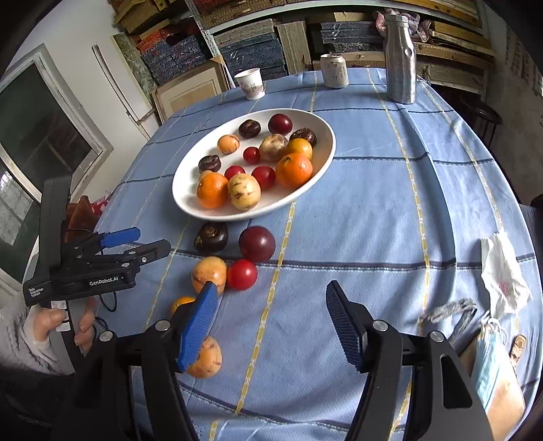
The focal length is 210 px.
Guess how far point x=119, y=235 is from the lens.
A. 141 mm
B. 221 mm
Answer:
B.
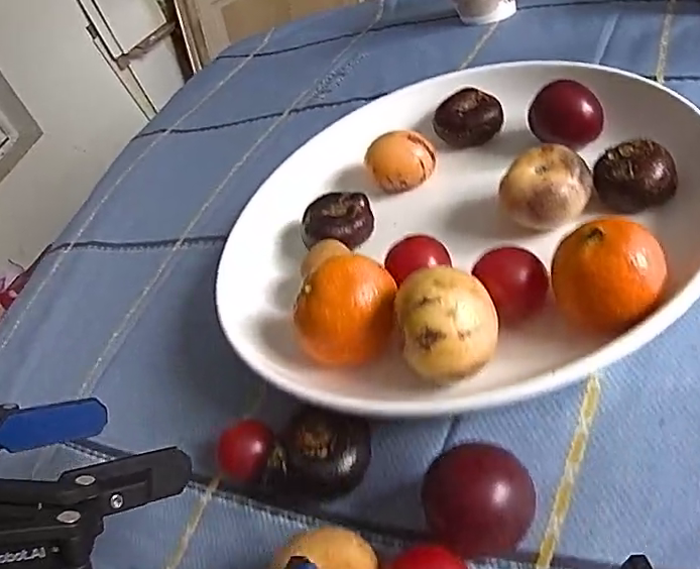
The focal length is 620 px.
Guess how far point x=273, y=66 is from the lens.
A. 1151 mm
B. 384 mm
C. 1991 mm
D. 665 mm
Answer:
D.
